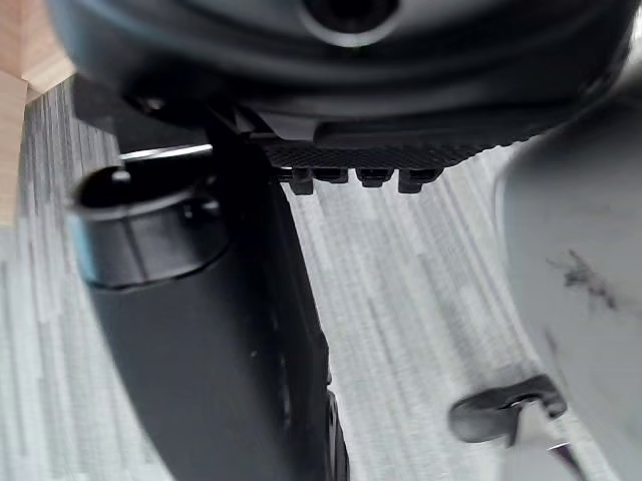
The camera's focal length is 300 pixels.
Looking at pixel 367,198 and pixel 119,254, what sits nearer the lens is pixel 119,254.
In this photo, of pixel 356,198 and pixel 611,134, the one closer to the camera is pixel 611,134.
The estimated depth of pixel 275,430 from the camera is 61 mm.
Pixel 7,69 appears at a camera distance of 888 mm.
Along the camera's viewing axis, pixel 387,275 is 594 mm out.
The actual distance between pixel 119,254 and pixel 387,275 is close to 575 mm.
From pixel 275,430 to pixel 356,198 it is 597 mm.
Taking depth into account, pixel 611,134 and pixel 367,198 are 526 mm apart.
